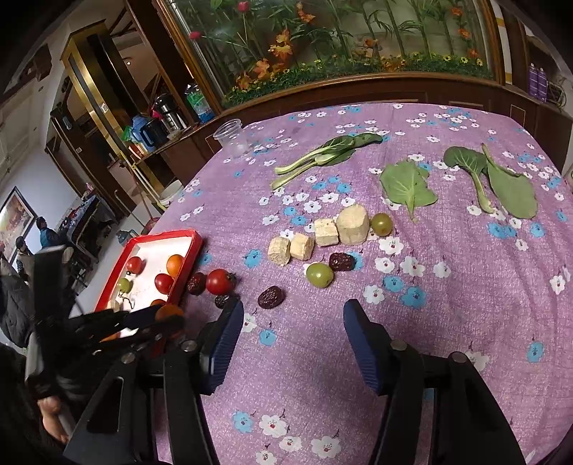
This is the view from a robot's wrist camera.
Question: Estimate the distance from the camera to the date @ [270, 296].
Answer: 21.6cm

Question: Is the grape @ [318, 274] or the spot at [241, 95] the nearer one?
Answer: the grape @ [318, 274]

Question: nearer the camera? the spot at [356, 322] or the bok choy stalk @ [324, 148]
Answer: the spot at [356, 322]

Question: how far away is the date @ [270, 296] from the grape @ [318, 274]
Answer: 5.3cm

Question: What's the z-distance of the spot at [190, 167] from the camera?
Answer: 150.2cm

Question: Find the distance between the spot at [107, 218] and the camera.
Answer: 294.5cm

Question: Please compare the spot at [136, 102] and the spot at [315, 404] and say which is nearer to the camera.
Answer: the spot at [315, 404]

